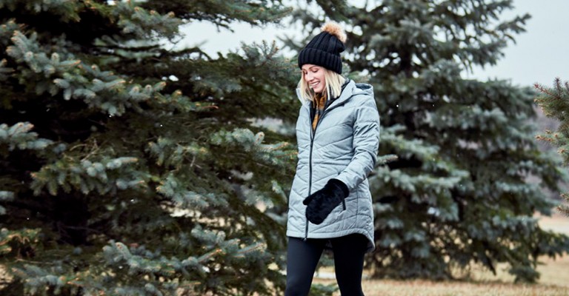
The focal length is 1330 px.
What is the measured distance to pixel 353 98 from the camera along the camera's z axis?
750cm

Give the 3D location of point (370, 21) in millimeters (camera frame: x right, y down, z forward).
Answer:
(1480, -2167, 22891)

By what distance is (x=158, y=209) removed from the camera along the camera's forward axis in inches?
471

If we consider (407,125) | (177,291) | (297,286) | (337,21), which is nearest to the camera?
(297,286)

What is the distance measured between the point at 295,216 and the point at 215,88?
389cm

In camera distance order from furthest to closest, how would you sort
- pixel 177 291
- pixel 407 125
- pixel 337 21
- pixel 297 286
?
pixel 407 125, pixel 337 21, pixel 177 291, pixel 297 286

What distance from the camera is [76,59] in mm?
11062

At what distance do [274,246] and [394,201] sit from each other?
10.5m

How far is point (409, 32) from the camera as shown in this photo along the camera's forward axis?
69.8 ft

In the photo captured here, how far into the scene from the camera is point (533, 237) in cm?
2370

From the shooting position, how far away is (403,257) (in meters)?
22.8

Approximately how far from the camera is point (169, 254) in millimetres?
11164

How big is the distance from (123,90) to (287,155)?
1.45 m

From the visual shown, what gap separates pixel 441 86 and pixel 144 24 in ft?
40.9

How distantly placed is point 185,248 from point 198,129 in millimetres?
1048

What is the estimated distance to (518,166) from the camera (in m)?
23.4

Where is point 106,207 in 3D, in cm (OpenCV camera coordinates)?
(-167, 56, 1254)

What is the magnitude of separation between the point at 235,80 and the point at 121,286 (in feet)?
6.84

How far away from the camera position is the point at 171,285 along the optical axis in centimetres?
1031

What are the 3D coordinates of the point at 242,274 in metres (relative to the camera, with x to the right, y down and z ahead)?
(-0.37, 1.13, 11.83)

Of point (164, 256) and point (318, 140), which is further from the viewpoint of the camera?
point (164, 256)

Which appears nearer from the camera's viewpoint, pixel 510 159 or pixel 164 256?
pixel 164 256
